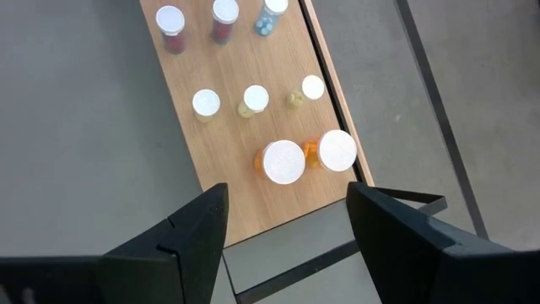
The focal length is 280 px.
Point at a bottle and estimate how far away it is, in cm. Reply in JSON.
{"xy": [331, 150], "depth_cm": 29.5}
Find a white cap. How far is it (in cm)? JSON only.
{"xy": [170, 16], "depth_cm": 26.3}
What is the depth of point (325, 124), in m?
0.367
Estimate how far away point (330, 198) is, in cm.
36.2
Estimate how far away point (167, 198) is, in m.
0.354
